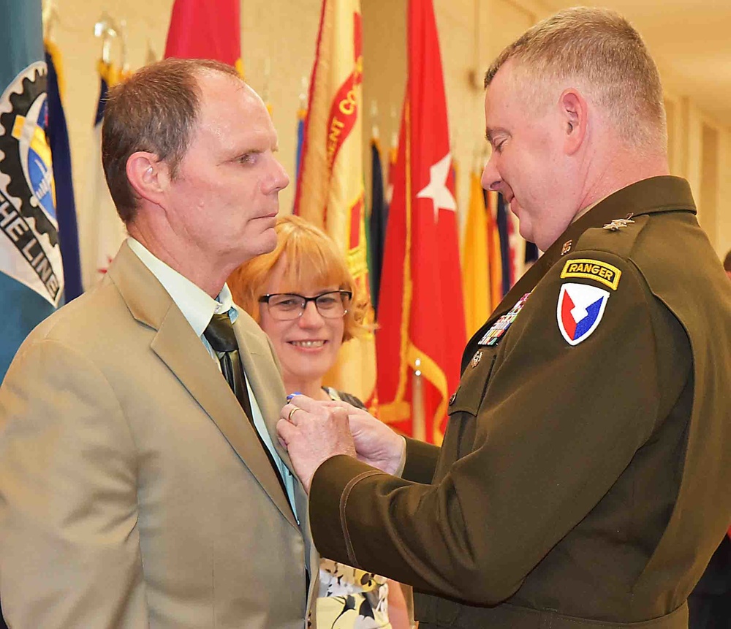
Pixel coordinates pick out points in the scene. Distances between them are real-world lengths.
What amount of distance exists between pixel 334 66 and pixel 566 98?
87.4 inches

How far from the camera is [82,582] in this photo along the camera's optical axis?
1.24 meters

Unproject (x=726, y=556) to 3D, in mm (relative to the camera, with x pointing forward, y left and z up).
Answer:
(3150, -1281, -858)

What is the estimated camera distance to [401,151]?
4219 mm

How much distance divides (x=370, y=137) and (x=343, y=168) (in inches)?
61.9

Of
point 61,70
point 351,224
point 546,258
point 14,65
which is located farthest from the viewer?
point 351,224

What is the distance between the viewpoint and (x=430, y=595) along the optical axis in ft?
4.80

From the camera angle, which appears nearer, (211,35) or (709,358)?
(709,358)

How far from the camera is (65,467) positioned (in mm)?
1253

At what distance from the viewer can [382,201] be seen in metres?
4.52

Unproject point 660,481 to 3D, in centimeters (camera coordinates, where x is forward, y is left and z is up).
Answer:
(129, -43, -24)

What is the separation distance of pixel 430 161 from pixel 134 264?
9.17 ft

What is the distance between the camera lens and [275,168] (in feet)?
5.32

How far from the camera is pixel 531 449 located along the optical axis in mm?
1202

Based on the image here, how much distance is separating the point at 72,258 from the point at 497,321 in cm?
168

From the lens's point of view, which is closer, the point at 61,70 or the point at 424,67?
the point at 61,70

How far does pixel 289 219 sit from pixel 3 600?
156 cm

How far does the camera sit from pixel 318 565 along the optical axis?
1611 mm

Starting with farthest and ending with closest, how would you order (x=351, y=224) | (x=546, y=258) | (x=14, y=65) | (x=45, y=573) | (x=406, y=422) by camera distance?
(x=406, y=422)
(x=351, y=224)
(x=14, y=65)
(x=546, y=258)
(x=45, y=573)

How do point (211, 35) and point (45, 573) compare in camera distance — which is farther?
point (211, 35)

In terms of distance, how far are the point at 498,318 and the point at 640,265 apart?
29 centimetres

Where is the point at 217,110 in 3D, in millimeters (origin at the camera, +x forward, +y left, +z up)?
(1542, 257, 355)

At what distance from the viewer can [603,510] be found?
128 centimetres
